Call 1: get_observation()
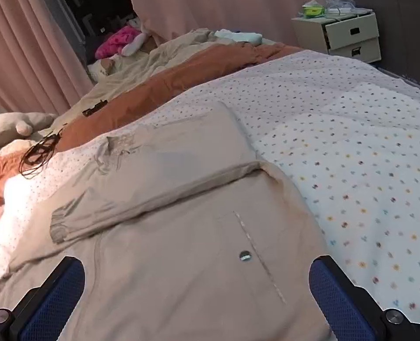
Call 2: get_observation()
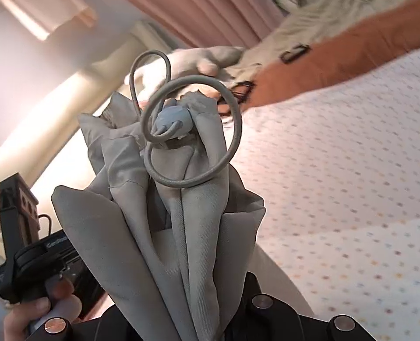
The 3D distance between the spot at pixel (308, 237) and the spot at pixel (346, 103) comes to 15.3 inches.
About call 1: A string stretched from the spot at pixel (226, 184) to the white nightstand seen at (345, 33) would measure 54.7 inches.
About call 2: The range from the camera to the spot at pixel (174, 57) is 51.4 inches.
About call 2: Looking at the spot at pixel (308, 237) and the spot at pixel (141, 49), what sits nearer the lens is the spot at pixel (308, 237).
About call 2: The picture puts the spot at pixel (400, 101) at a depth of 19.3 inches.
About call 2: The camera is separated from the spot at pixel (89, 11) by 59.3 inches.
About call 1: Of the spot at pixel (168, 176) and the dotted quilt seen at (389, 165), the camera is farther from the spot at pixel (168, 176).
